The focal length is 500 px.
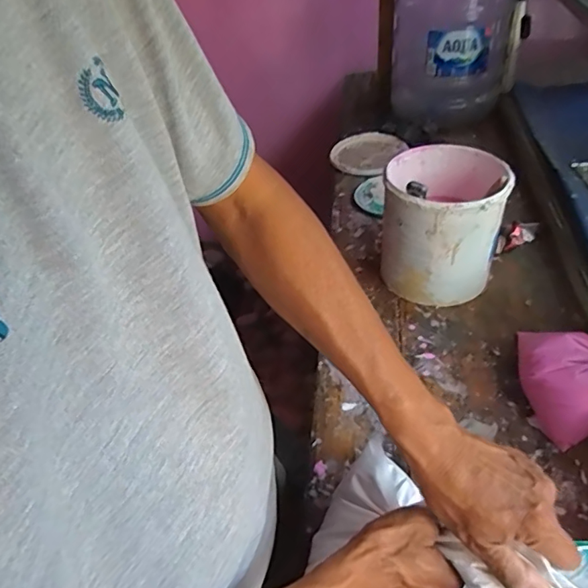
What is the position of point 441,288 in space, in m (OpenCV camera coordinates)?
(0.223, -0.009, 0.752)

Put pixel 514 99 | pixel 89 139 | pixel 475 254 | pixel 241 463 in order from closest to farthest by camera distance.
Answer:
pixel 89 139, pixel 241 463, pixel 475 254, pixel 514 99

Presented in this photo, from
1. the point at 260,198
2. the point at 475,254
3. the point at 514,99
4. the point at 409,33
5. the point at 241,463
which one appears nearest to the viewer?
the point at 241,463

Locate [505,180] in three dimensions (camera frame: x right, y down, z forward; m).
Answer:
(0.297, -0.159, 0.697)

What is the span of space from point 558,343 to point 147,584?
557mm

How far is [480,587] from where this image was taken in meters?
0.337

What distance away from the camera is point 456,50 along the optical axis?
1124 mm

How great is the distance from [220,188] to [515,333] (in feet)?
1.852

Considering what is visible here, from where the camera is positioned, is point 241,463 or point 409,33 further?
point 409,33

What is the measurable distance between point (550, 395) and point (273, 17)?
1.456 m

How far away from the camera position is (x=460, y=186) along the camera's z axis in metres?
0.780

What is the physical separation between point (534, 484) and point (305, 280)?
203mm

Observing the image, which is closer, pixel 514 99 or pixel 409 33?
pixel 409 33

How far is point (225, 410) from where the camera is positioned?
294 millimetres

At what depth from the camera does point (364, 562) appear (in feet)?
1.121

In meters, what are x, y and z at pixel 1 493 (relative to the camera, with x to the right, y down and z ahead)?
(-0.113, 0.077, 0.191)

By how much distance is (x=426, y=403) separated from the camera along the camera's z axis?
0.345 meters

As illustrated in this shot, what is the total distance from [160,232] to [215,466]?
0.471ft

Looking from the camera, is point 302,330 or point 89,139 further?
point 302,330

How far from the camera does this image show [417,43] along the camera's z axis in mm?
1163

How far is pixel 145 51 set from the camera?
24.8 cm

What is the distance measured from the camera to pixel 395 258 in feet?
2.573

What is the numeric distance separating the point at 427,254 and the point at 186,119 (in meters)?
0.510
